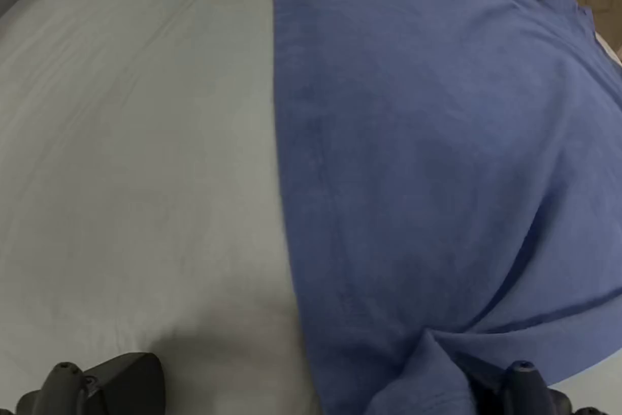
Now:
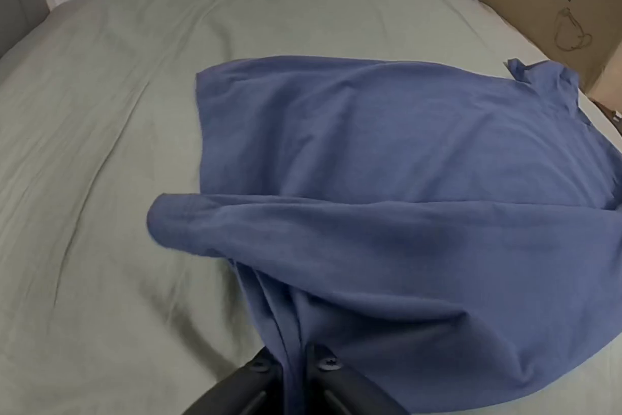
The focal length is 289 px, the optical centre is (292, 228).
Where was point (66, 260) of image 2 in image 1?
[141, 73]
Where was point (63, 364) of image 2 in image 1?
[121, 170]
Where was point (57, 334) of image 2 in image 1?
[118, 140]
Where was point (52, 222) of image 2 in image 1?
[122, 51]
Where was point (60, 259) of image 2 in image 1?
[132, 75]
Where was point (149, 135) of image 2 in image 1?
out of view
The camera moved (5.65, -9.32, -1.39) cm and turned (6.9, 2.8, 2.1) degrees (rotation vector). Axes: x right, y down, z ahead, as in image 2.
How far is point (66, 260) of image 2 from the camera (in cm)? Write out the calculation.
In image 1: (141, 73)
Lens distortion: too large to triangulate
Depth by eye: about 16.0 cm
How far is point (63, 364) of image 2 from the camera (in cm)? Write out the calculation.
In image 1: (121, 170)
Lens distortion: too large to triangulate
Depth by eye: about 12.8 cm
